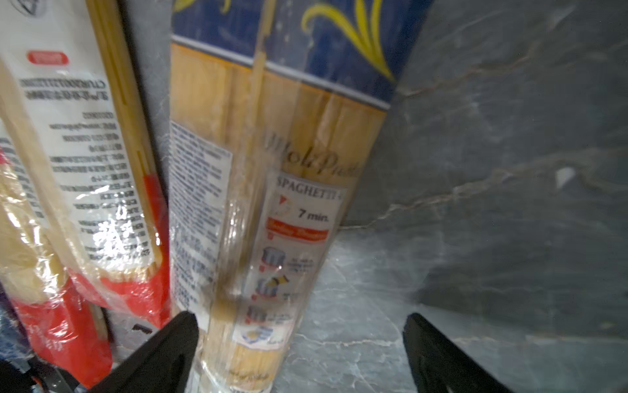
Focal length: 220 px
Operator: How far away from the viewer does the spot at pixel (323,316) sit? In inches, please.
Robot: It's 5.0in away.
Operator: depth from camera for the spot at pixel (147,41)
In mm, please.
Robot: 103mm from the camera.
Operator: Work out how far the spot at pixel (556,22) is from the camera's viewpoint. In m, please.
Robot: Around 0.062m.
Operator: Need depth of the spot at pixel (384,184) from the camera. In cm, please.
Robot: About 9.1cm.
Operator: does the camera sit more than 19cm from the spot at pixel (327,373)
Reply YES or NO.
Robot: NO.
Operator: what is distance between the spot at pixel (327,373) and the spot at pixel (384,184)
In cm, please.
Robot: Approximately 12.4cm.
